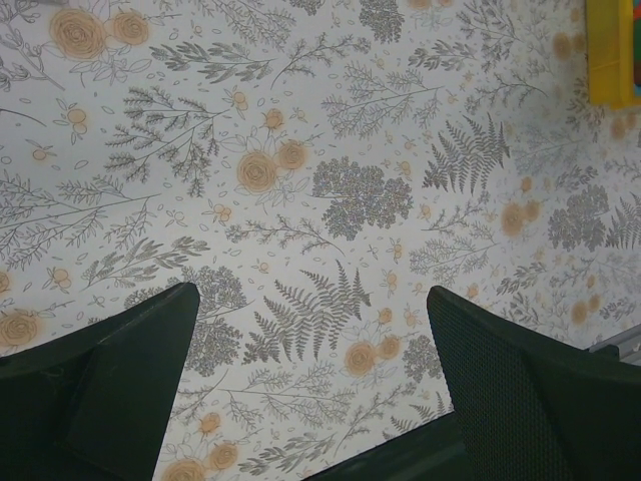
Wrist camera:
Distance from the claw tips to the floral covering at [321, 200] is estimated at 10.8 inches.
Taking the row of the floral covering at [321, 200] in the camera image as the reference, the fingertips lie below it.
